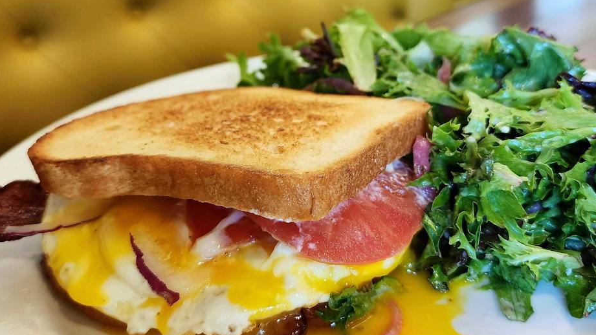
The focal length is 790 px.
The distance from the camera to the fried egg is 224 mm.
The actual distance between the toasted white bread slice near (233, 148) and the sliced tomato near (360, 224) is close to 44 mm.
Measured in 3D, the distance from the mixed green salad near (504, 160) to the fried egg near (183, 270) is 99 mm.
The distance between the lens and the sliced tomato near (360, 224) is 234 mm.
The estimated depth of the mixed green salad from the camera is 233 mm.
